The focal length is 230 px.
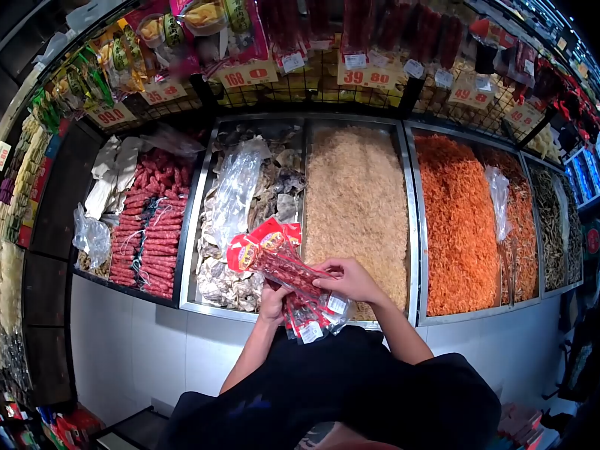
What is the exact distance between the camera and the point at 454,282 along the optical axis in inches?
26.26

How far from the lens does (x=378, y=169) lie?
0.674 meters

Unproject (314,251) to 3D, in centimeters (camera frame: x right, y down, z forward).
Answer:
(4.8, 8.5, 73.7)

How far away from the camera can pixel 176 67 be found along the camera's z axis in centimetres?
39.6

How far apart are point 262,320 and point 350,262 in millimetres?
229

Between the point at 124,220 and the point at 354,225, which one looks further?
the point at 124,220

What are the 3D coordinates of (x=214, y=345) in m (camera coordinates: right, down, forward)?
(-0.646, 0.942, 1.529)

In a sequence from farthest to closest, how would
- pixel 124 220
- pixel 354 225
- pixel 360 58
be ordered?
1. pixel 124 220
2. pixel 354 225
3. pixel 360 58

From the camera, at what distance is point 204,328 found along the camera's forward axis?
1561 millimetres

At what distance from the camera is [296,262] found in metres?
0.471

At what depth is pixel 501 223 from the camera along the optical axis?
0.669 meters

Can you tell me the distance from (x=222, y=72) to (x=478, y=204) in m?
1.062

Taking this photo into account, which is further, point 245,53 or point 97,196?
point 97,196

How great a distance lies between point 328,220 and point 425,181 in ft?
1.378

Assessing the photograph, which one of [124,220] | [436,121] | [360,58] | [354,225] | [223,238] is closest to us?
[360,58]

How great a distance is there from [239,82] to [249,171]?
39.3 cm

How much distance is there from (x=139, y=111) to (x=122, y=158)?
26.0 centimetres

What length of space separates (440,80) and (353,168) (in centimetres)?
38.6

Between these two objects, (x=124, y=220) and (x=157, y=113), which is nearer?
(x=124, y=220)

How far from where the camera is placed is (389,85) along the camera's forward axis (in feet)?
2.277

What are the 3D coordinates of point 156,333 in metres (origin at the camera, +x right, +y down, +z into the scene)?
(-1.229, 0.947, 1.549)

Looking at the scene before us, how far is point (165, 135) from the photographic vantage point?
0.851m

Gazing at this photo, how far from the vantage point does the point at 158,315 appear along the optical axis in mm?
1551
